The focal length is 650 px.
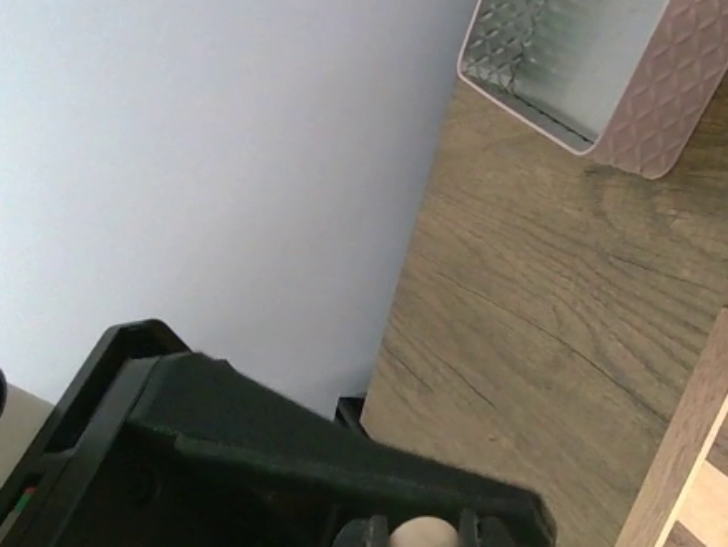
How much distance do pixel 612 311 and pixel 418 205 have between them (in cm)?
32.9

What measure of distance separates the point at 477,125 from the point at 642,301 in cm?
22.8

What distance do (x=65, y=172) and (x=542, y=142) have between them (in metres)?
0.37

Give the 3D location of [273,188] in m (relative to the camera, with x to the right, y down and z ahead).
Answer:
(-0.080, -0.075, 0.598)

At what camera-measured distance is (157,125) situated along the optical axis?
0.55 m

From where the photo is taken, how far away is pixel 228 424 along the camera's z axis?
11.9cm

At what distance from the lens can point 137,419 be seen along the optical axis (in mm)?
122

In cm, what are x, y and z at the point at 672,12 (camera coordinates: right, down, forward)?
(13.2, -11.1, 27.4)

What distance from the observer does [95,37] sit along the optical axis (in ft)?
1.71

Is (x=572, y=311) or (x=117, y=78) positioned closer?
(x=572, y=311)

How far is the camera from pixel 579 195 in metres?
0.38

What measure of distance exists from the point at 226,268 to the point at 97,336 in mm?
127

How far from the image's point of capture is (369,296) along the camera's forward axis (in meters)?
0.66

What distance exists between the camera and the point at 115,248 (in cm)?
57.0

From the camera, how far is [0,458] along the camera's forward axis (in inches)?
5.01

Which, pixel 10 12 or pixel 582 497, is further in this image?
pixel 10 12

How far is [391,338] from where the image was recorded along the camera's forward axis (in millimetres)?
586

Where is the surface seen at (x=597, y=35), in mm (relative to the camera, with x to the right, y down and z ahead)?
(139, -141, 386)

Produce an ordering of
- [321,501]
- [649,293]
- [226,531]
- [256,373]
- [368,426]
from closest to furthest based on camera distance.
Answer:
[321,501] → [226,531] → [649,293] → [368,426] → [256,373]

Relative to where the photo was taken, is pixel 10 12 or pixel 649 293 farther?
pixel 10 12

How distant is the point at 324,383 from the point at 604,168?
0.40 m

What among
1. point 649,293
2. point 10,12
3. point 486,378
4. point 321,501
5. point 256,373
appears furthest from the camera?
point 256,373

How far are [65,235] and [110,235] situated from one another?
3.4 cm
